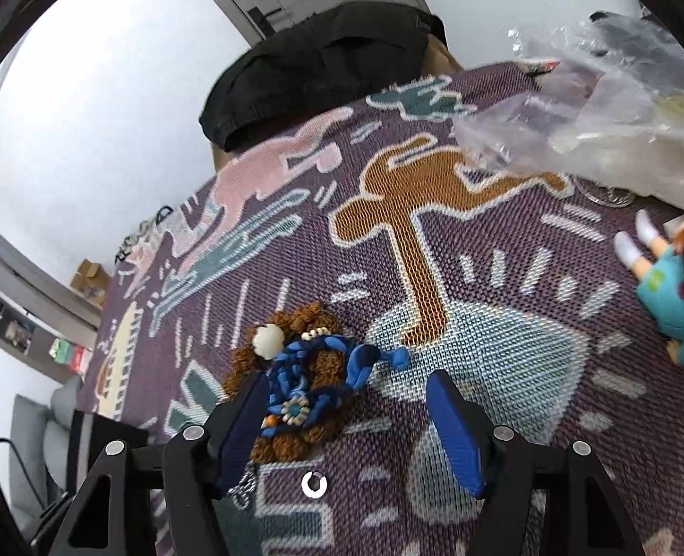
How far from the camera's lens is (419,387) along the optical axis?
12.7 cm

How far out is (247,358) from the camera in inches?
6.63

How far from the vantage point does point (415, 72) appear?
370 millimetres

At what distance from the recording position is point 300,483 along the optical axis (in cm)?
12.3

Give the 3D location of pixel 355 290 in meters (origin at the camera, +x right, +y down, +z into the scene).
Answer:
(0.009, 0.008, 0.178)

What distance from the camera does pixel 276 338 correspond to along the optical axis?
152 millimetres

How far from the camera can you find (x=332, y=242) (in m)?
0.213

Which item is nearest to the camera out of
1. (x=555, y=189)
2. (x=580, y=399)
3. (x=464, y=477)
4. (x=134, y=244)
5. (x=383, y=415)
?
(x=464, y=477)

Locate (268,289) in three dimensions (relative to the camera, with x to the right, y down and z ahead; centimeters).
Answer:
(-5.6, 0.8, 21.8)

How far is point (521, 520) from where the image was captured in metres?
0.036

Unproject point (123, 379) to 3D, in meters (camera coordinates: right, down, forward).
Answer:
(-0.273, 0.119, 0.271)

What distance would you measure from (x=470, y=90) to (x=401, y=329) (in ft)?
0.905

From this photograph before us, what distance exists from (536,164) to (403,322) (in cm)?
12.2

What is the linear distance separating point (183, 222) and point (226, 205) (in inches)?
4.01

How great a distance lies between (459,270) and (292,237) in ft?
0.459

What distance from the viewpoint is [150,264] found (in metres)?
0.407

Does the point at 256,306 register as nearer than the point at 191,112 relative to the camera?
Yes

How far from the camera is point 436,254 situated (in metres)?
0.164

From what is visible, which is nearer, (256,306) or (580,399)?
(580,399)

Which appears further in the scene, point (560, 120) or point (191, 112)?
point (191, 112)

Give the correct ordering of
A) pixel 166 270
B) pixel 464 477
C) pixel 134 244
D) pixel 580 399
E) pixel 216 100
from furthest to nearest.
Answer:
1. pixel 134 244
2. pixel 216 100
3. pixel 166 270
4. pixel 580 399
5. pixel 464 477

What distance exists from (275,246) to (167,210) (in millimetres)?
1813

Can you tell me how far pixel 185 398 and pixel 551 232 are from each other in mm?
284
